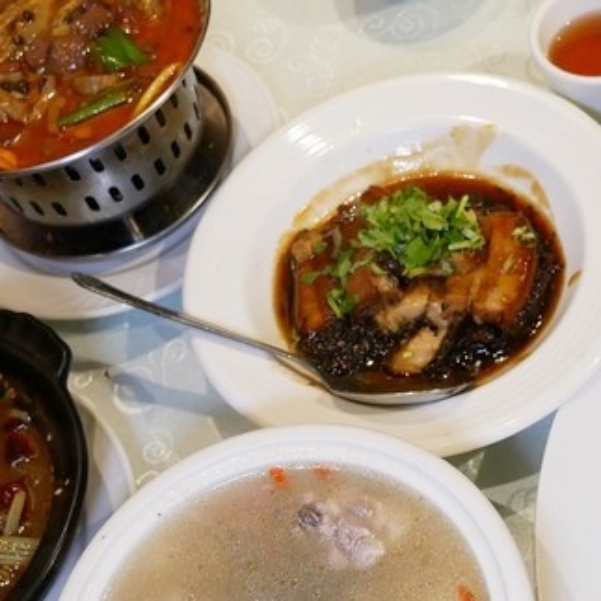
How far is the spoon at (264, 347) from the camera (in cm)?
68.1
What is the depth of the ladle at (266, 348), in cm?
68.1
